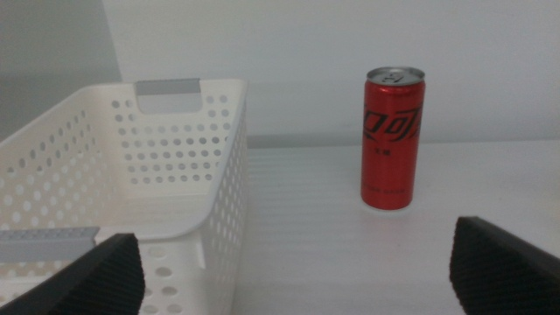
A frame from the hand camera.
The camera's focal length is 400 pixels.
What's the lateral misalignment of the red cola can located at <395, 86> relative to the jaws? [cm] 10.3cm right
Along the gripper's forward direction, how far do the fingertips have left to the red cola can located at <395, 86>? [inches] about 10.3in
